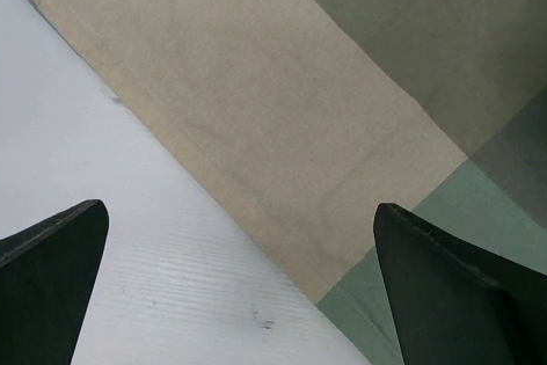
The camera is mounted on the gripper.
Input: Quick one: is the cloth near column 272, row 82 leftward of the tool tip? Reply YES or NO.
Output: NO.
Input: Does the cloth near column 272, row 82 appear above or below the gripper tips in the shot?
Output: Above.
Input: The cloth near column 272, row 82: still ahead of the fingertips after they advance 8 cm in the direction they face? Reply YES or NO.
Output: YES.
